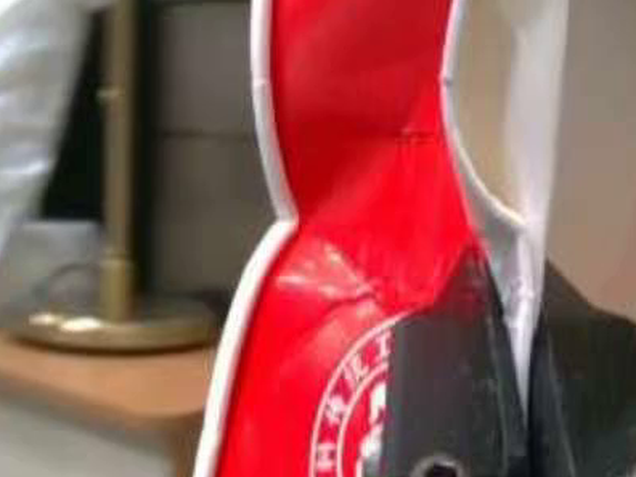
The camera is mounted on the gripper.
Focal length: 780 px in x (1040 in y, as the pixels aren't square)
Prompt: Is the point at [164, 326] nearer to the point the photo was taken from than the point at [84, 195]?
A. No B. Yes
Response: B

Prompt: Depth estimate for the point at [174, 52], please.
A. 109.6 centimeters B. 68.0 centimeters
Response: A

Prompt: Estimate the real-world distance between the point at [24, 182] and the point at [174, 52].
A. 14.4 centimeters B. 35.6 centimeters C. 22.6 centimeters
Response: C

Prompt: Check whether the point at [24, 182] lies at a greater depth than the point at [98, 447].
A. Yes B. No
Response: A

